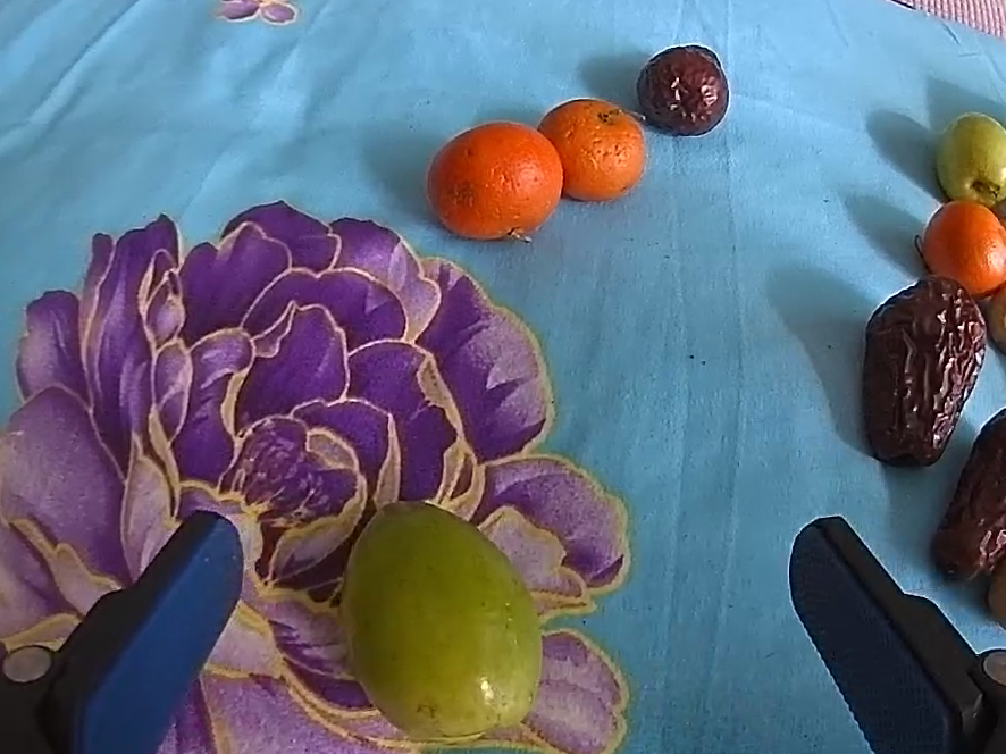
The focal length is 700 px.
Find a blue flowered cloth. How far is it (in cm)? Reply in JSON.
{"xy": [123, 268], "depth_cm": 18.4}
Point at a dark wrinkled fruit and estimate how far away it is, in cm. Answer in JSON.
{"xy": [924, 340], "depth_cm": 16.8}
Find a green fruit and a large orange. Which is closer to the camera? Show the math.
Green fruit: pixel (438, 617), depth ≈ 11.6 cm
Large orange: pixel (495, 181), depth ≈ 19.0 cm
Comparison: 11.6 < 19.0
Answer: green fruit
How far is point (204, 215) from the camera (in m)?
0.200
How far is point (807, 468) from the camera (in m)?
0.170
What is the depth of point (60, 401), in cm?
15.8
